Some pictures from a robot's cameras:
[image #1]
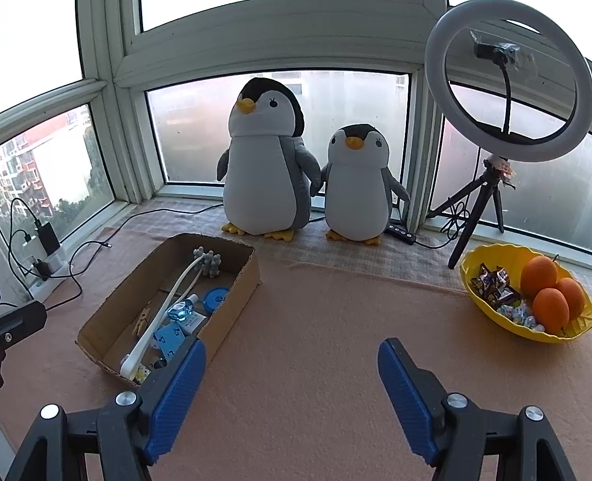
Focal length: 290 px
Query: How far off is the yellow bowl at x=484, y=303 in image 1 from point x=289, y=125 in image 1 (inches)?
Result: 16.5 inches.
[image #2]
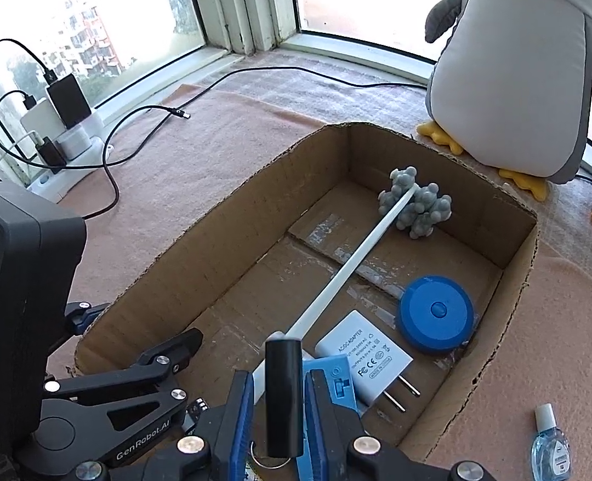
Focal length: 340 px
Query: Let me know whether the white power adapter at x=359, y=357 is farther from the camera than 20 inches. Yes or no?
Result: No.
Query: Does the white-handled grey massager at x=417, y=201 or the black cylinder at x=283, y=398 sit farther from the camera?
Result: The white-handled grey massager.
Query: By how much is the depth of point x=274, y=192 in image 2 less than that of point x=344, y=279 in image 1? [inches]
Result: 8.7 inches.
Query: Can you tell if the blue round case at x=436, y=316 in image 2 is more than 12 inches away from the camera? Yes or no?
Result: No.
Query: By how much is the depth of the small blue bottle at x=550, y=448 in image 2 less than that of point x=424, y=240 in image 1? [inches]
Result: 15.8 inches.
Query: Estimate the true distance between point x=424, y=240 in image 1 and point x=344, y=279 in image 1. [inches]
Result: 8.1 inches.
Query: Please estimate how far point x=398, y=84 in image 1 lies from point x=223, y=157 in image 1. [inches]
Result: 14.7 inches.
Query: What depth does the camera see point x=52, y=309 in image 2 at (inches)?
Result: 3.2 inches.
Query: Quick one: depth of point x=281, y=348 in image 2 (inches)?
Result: 4.4 inches.
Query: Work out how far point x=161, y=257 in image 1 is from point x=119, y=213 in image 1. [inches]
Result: 14.8 inches.
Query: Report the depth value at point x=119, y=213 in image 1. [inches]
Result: 27.4 inches.
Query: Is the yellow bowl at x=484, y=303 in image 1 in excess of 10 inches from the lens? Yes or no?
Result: Yes.
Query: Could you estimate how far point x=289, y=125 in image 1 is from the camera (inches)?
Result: 18.8 inches.
